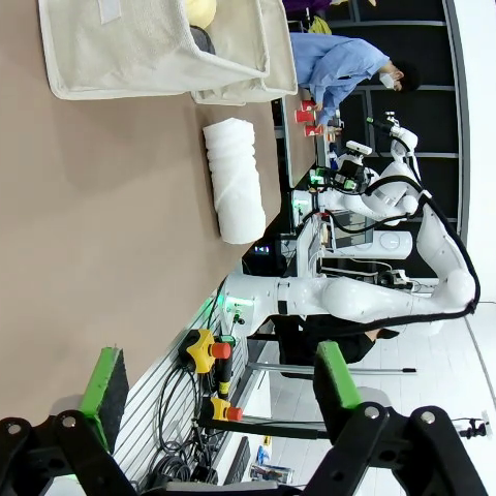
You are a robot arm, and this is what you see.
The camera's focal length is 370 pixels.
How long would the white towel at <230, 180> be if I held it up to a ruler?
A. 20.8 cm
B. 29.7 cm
A
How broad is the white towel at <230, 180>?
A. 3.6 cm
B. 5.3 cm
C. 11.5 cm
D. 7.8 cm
D
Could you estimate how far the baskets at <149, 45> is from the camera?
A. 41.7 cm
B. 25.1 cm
B
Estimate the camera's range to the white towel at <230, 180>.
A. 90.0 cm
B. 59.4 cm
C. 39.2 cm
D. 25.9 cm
B
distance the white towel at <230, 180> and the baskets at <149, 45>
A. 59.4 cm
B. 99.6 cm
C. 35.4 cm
C
